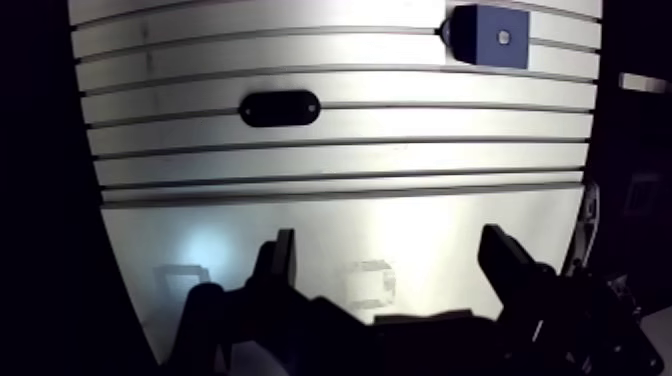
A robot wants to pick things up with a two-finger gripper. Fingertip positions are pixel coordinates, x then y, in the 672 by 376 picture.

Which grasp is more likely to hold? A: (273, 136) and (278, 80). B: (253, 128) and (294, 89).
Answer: A

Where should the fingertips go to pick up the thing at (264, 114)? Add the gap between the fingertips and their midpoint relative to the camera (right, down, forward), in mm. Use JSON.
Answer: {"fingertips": [[279, 86], [280, 130]], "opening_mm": 60, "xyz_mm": [-54, -107, 488]}

